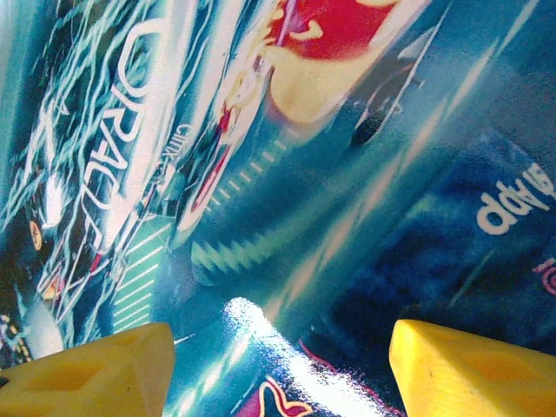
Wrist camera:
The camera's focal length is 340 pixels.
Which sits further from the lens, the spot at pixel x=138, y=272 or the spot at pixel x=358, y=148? spot at pixel x=138, y=272
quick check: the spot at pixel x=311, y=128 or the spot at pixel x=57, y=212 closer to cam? spot at pixel x=311, y=128
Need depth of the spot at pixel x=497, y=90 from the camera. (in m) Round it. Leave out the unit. 0.08
